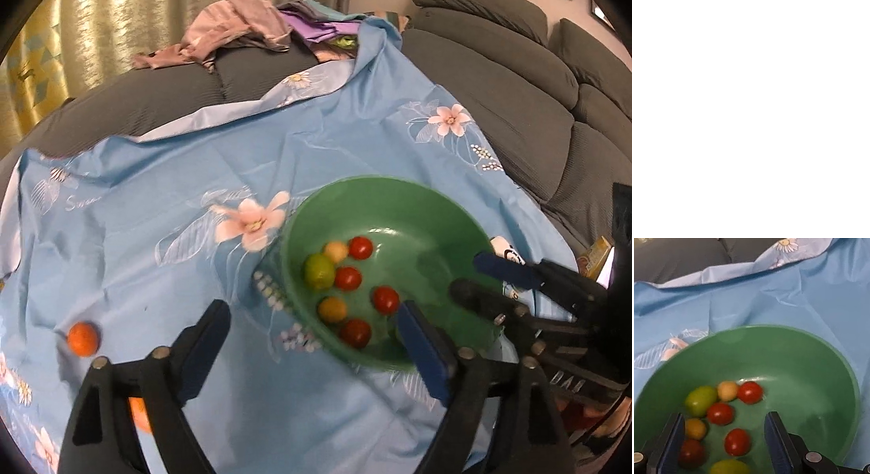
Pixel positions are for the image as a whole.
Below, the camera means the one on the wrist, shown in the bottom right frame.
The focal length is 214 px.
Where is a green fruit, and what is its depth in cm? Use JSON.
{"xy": [701, 400], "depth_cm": 24.9}
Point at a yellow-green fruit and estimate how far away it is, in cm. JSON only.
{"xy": [731, 473], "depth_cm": 16.4}
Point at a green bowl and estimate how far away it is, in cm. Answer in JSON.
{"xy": [814, 367], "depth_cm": 21.3}
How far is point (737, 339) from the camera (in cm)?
25.9
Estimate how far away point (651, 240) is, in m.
0.60
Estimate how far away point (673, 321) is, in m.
0.50
